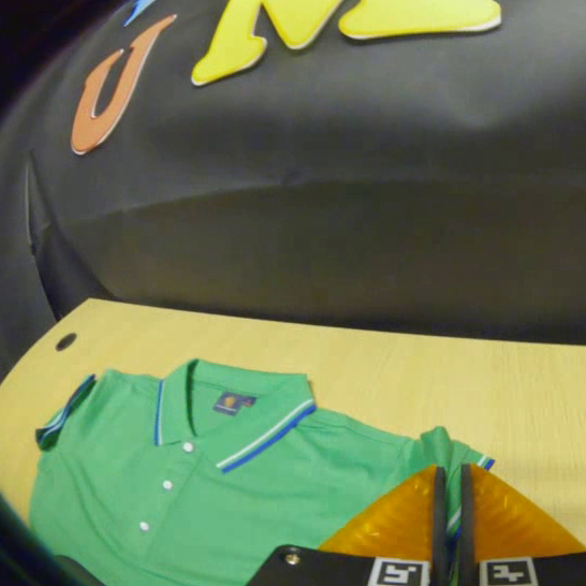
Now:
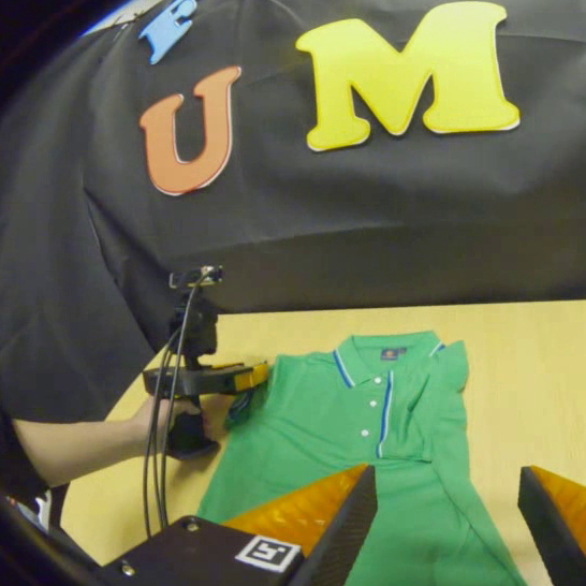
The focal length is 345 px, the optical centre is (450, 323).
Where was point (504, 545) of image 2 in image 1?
out of view
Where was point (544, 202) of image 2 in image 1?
[538, 153]
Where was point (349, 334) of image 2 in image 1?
[193, 357]
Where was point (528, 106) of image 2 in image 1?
[517, 4]
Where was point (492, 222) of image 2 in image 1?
[432, 185]
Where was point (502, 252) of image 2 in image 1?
[450, 244]
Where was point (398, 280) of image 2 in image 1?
[280, 280]
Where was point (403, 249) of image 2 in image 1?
[283, 228]
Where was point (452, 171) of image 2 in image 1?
[370, 91]
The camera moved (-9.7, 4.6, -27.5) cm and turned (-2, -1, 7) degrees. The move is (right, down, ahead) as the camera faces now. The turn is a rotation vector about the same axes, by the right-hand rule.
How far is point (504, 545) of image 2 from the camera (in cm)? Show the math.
Same point in image 1: out of view, so can't triangulate
Depth ≈ 25.6 cm
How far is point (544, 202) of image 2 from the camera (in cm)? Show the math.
Same point in image 1: (538, 153)
Lens distortion: too large to triangulate
Depth ≈ 51.9 cm
